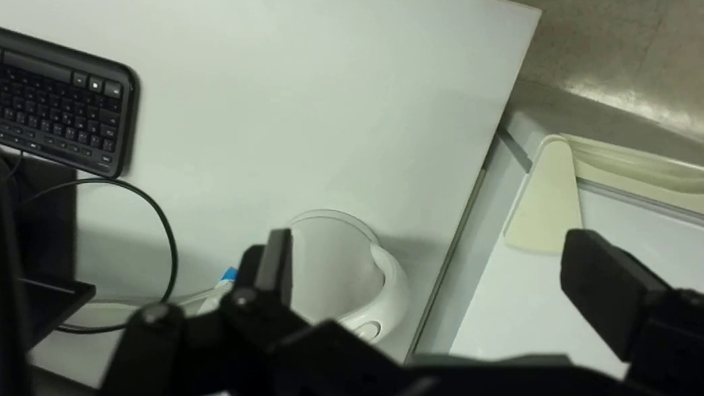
The white plastic electric kettle near (335, 266) sits 62.4 centimetres from the camera.
The estimated depth of the white rectangular table near (240, 85) from the camera is 66.5 centimetres.
Depth comparison of point (479, 260) and point (276, 248): the farther is point (479, 260).
In camera coordinates, point (588, 320) has a depth of 15.0 centimetres.
